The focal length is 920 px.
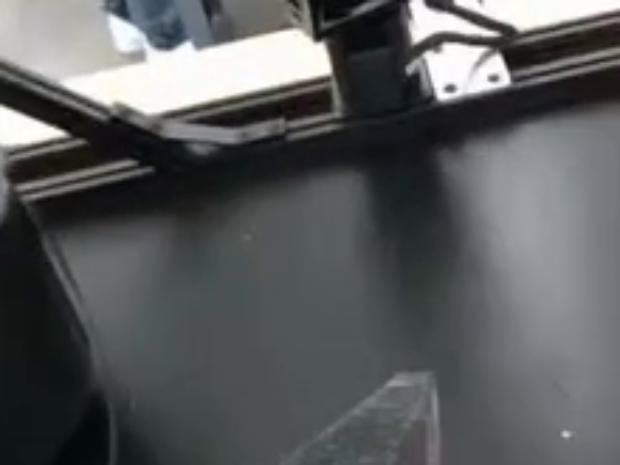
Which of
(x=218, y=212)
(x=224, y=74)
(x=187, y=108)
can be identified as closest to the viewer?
(x=218, y=212)

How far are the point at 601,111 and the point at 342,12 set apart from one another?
6.99 inches

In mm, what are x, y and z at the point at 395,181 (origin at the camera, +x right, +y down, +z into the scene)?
(56, -32, 585)

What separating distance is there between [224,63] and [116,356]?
0.311 m

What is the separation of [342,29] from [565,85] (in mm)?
152

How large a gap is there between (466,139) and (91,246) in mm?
248

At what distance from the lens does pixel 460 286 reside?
1.628 ft

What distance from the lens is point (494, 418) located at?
16.60 inches

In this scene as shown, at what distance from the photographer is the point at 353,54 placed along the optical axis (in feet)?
1.945

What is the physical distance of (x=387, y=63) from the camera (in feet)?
1.948

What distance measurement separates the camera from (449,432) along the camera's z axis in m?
0.424

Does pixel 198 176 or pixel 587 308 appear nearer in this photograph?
pixel 587 308

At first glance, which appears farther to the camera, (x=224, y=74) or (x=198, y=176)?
(x=224, y=74)

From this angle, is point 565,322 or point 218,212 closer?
point 565,322

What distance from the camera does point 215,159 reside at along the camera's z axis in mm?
634

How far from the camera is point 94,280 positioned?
59.1cm

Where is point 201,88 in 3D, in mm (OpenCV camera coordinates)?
(-78, -110, 740)

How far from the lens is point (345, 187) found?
0.594m

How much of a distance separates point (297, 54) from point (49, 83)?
204mm

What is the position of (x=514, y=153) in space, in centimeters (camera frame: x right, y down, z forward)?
(13.0, -5.1, 57.2)

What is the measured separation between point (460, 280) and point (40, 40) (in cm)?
249.0

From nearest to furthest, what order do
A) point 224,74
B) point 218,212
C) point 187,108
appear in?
point 218,212
point 187,108
point 224,74

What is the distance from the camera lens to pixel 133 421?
0.491 m
